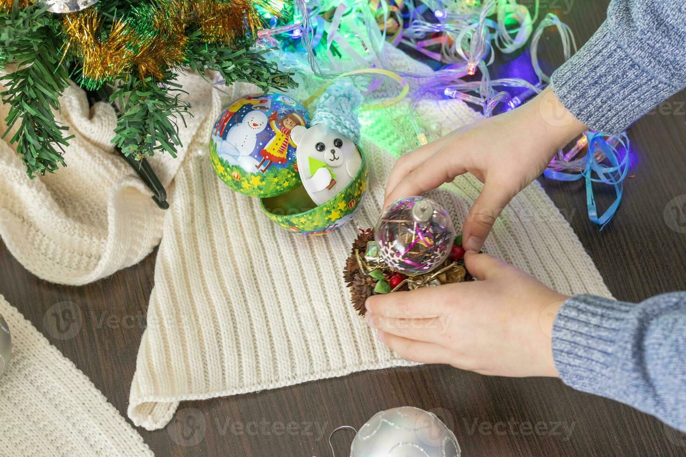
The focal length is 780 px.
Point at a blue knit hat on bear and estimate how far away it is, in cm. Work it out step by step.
Location: (339, 109)
Endpoints: (335, 82), (353, 141)
Size in pixels = √((353 − 335)² + (141 − 82)²) = 62 px
Real size ≈ 4.6 cm
Distance = focal length × real size ÷ size in pixels = 780 × 4.6 ÷ 62 = 57.9 cm
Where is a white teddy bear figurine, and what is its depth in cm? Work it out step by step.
Location: (325, 161)
Endpoints: (313, 125), (335, 195)
Size in pixels = √((335 − 313)² + (195 − 125)²) = 73 px
Real size ≈ 5.2 cm
Distance = focal length × real size ÷ size in pixels = 780 × 5.2 ÷ 73 = 55.6 cm
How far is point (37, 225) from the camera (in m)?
0.620
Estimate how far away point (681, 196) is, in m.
0.607
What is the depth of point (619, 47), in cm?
49.6
